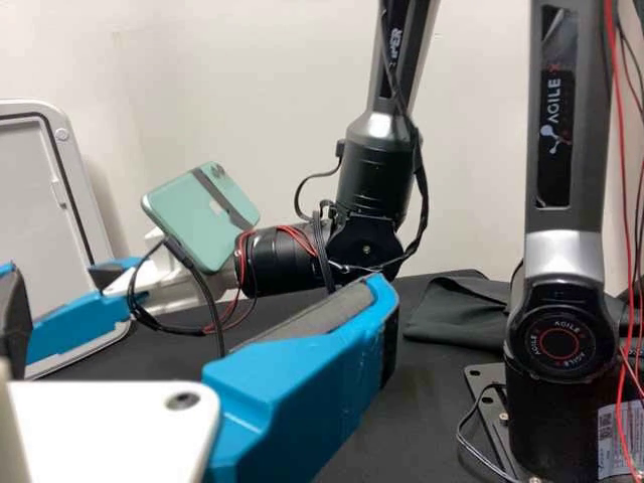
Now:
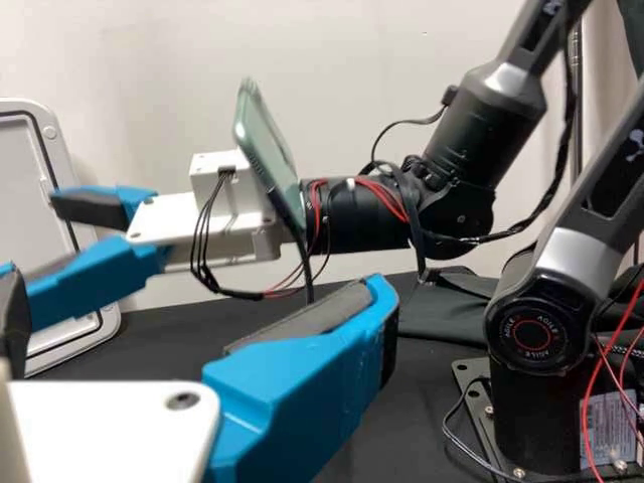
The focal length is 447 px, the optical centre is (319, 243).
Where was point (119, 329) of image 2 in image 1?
[128, 331]
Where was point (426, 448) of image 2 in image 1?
[439, 455]
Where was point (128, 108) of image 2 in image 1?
[139, 109]
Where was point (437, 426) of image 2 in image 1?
[450, 432]
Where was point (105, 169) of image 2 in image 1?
[115, 170]
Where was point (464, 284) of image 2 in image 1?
[476, 288]
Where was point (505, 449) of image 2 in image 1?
[521, 457]
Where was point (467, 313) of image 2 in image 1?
[478, 318]
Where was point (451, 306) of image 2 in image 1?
[460, 310]
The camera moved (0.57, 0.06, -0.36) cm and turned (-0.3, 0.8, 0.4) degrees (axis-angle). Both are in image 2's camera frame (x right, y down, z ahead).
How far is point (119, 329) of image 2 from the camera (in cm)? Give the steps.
In image 1: (128, 331)
Lens distortion: small
Corrected for the turn = (128, 331) rotated by (0.3, -0.8, -0.4) degrees = (121, 330)
Disparity in x = 121 − 119 = 2 px, too small to triangulate
Estimated depth ≈ 74.7 cm
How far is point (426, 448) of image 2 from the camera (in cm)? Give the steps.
In image 1: (439, 455)
Lens distortion: small
Corrected for the turn = (439, 455) rotated by (0.3, -0.8, -0.4) degrees = (434, 451)
Disparity in x = 434 − 426 = 8 px, too small to triangulate
Estimated depth ≈ 39.2 cm
